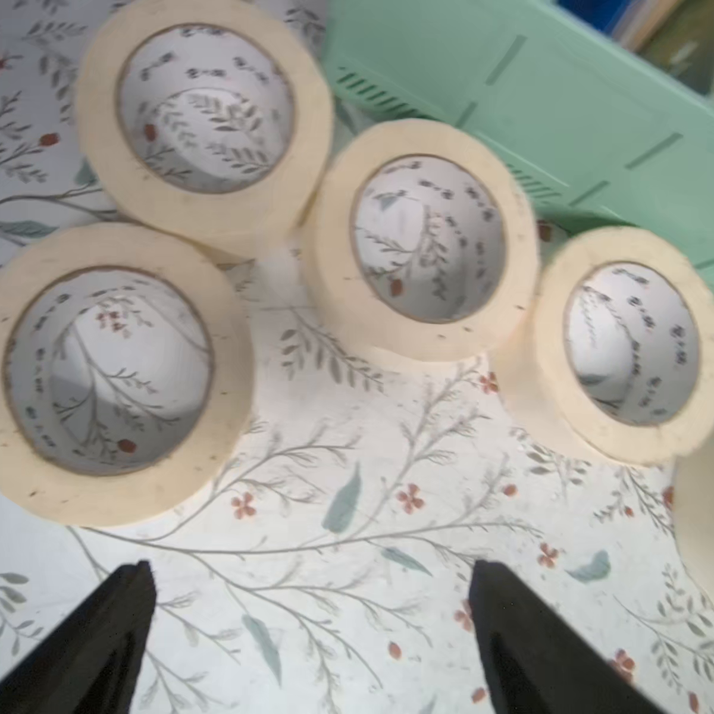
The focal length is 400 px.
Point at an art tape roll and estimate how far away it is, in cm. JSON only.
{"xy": [106, 365], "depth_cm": 19.6}
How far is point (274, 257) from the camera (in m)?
0.216
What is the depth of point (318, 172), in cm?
18.8
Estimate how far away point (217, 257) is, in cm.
20.0
